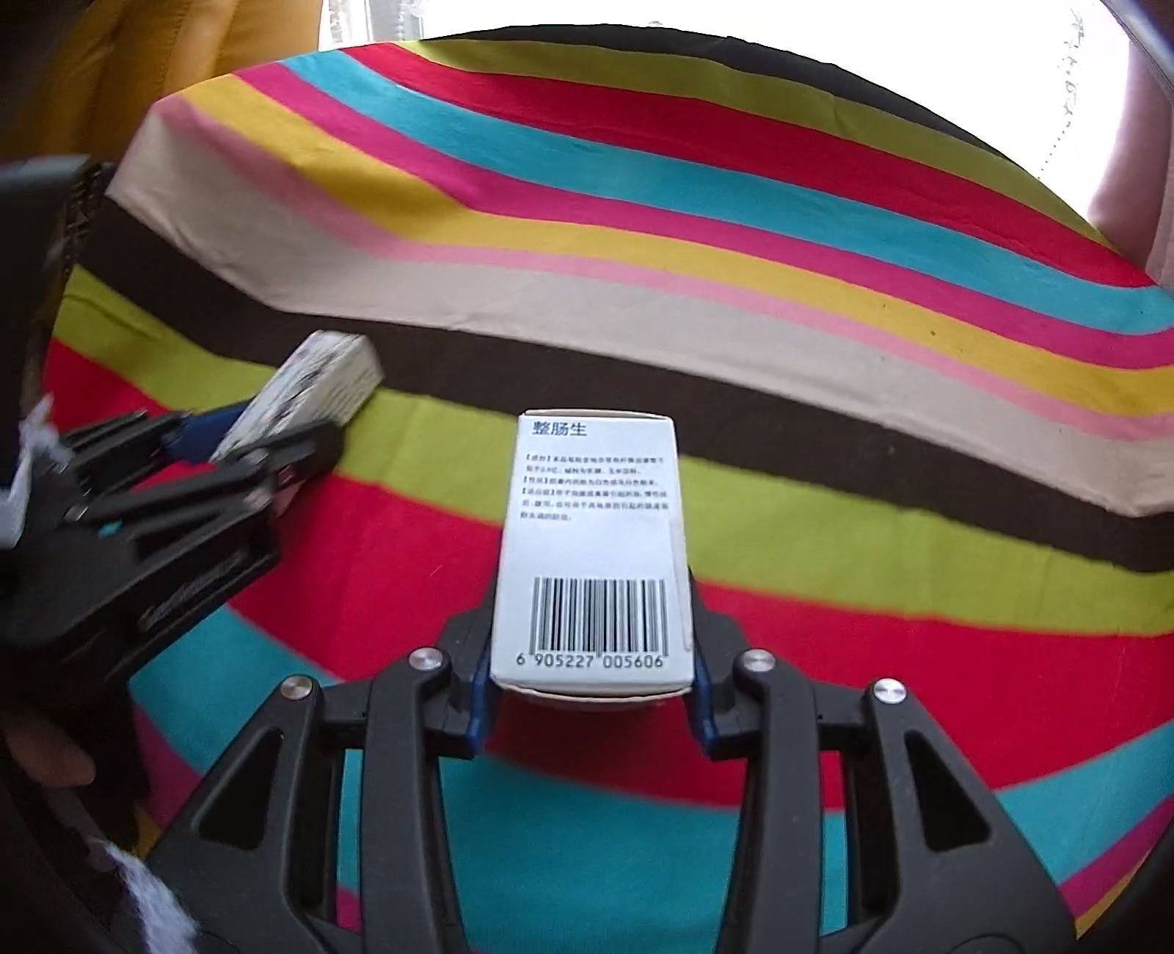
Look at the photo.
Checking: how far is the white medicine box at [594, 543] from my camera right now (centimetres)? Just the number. 9.3
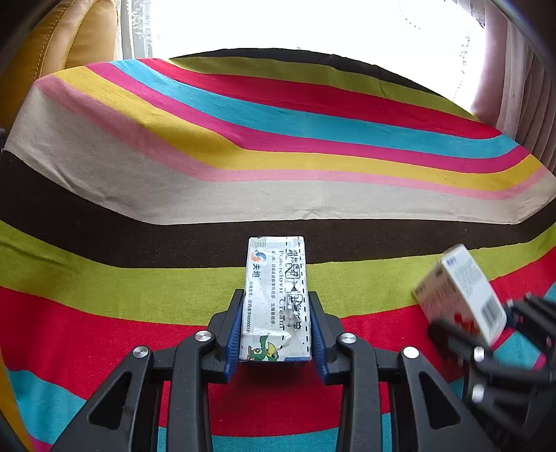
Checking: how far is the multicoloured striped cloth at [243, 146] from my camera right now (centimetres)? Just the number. 21.6
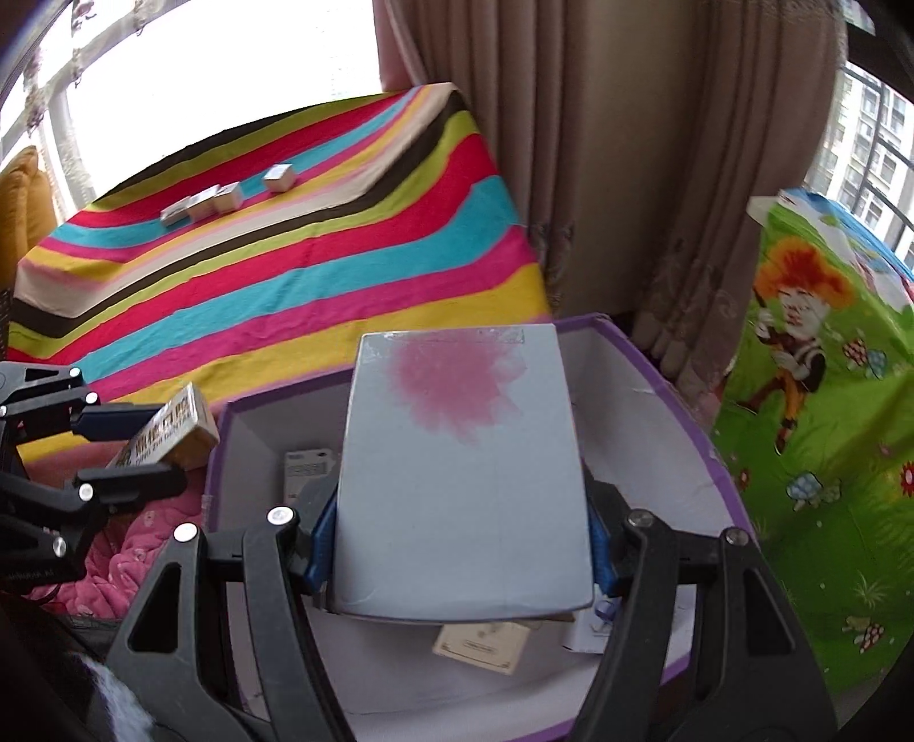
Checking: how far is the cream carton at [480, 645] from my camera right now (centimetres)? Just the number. 14.3
